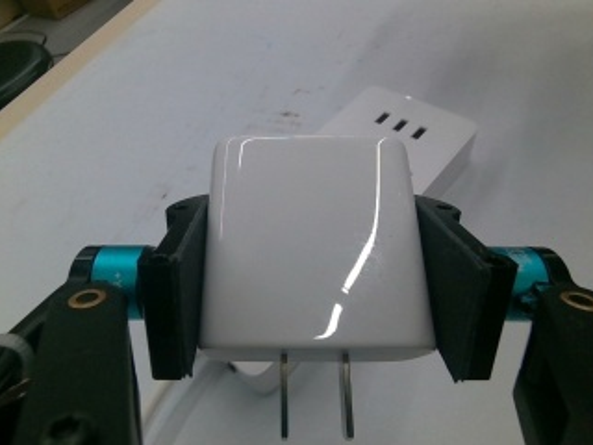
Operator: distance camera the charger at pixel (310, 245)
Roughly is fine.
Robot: It's 90 millimeters away.
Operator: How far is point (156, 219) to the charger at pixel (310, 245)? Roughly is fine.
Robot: That's roughly 222 millimeters.
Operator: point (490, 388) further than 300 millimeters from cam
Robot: No.
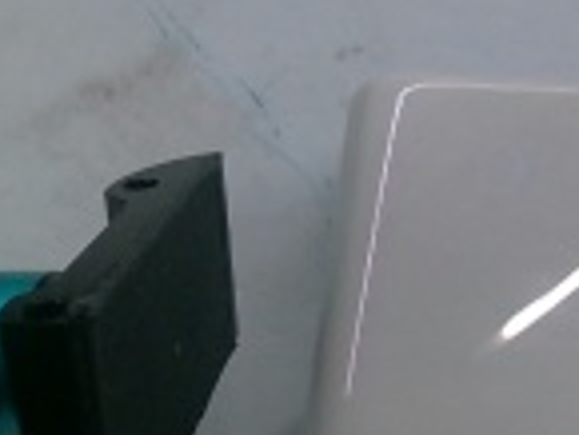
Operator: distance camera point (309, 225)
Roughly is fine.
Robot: It's 124 millimeters away.
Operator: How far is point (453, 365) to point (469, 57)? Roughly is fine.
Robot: That's roughly 66 millimeters.
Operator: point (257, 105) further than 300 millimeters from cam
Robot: No.
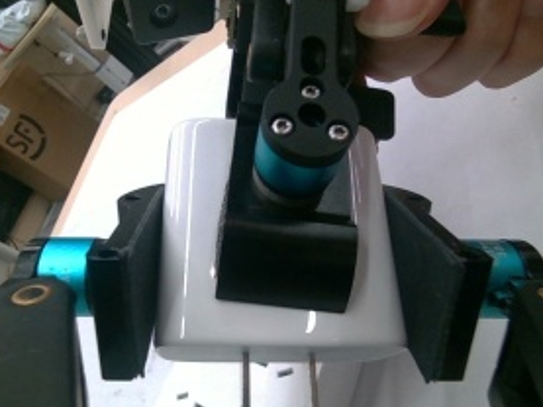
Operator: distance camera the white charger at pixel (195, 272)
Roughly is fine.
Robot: It's 86 millimeters away.
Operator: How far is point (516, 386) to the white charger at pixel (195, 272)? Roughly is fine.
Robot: That's roughly 59 millimeters.
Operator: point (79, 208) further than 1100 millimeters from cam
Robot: No.
